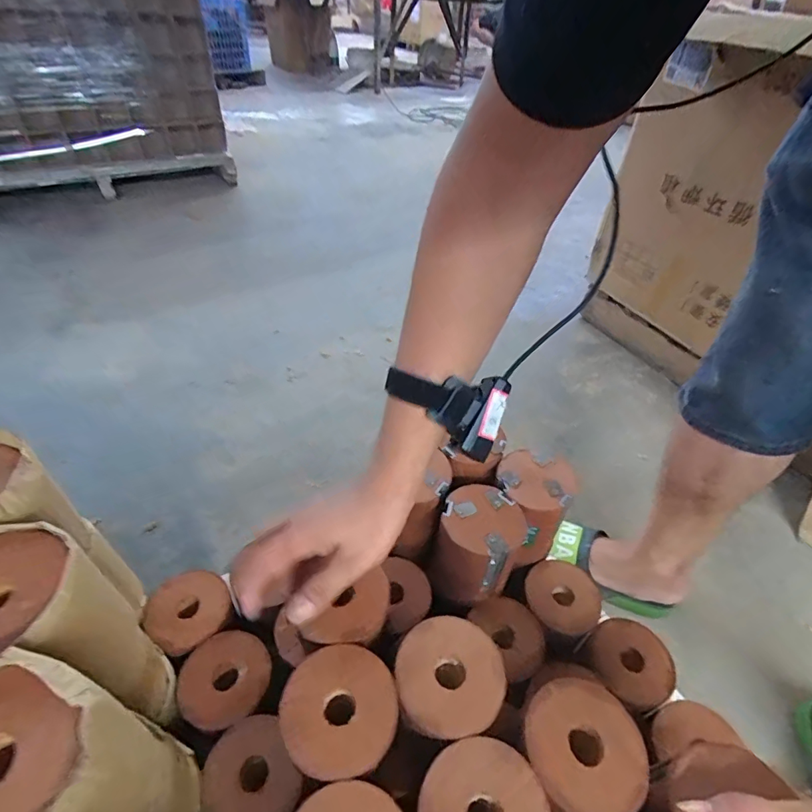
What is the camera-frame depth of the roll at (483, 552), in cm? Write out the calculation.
Opposite edges: (495, 487), (458, 605)
Real span across the line of sight ≈ 12.5 cm
Span in the image = √((495 - 458)² + (605 - 487)²) = 124 px
Focal length ≈ 460 px
Depth = focal length × real span / span in the image = 460 × 12.5 / 124 = 46.4 cm
